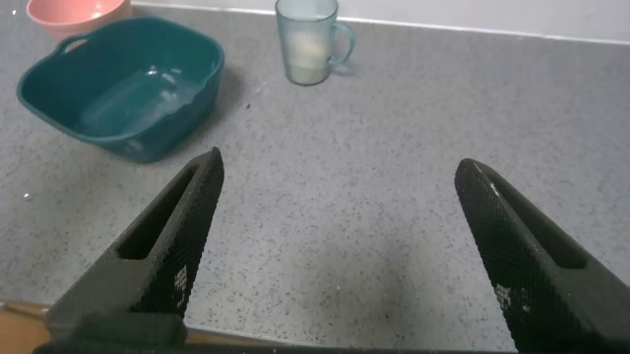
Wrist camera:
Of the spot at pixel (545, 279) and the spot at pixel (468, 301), the spot at pixel (545, 279) is higher.
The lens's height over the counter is 25.9 cm.
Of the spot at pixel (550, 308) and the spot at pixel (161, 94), the spot at pixel (161, 94) is lower.
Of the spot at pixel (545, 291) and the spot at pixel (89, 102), the spot at pixel (89, 102) is lower.
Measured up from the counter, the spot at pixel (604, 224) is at 0.0 cm.
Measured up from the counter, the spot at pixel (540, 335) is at 18.0 cm.
